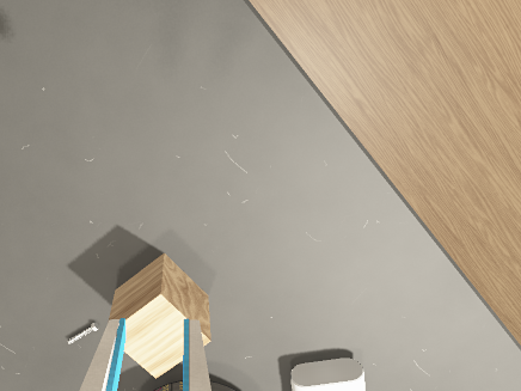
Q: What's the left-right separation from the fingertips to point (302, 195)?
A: My estimate is 7.0 centimeters right.
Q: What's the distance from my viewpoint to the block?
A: 25.4 centimeters or so.
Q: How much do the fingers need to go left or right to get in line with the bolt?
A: Something like 5.1 centimeters left.
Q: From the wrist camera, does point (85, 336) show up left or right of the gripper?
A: My answer: left.
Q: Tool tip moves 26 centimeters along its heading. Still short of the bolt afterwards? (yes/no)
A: no
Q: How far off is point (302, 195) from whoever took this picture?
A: 27.0 centimeters.
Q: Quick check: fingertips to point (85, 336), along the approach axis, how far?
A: Around 12.2 centimeters to go.
